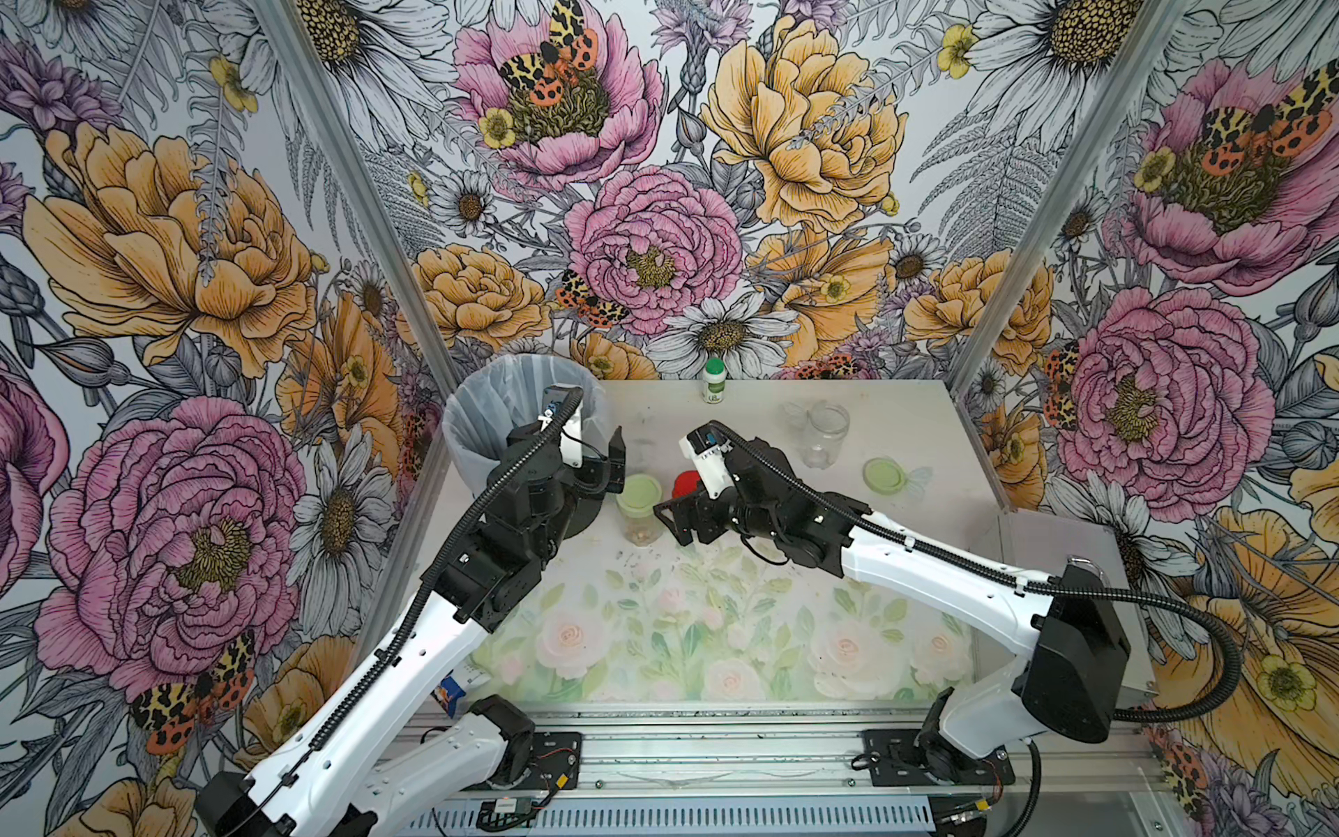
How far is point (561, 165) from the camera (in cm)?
89.3
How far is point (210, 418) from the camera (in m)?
0.63
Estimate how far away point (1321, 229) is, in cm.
56.1
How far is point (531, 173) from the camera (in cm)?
90.2
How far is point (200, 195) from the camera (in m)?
0.62
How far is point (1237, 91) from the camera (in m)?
0.65
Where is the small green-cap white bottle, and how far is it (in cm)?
(713, 389), 116.7 cm
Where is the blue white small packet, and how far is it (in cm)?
(447, 692), 78.6 cm
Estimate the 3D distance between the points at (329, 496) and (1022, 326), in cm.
128.8
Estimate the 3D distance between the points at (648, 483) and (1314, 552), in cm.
81.2
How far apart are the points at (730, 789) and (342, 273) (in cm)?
100.0
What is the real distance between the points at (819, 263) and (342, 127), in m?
0.84
